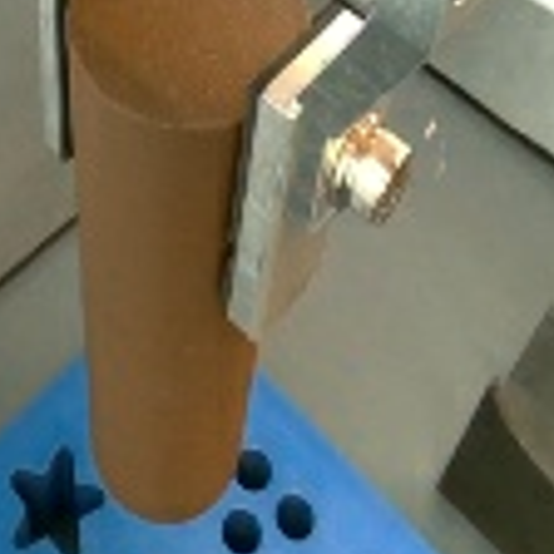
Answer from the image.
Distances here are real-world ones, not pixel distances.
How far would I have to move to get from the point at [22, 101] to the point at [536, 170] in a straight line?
about 14.5 inches
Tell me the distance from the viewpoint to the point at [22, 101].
about 18.6 inches
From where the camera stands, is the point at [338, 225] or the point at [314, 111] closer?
the point at [314, 111]
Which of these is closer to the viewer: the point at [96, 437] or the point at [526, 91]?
the point at [96, 437]
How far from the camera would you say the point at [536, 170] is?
about 23.9 inches
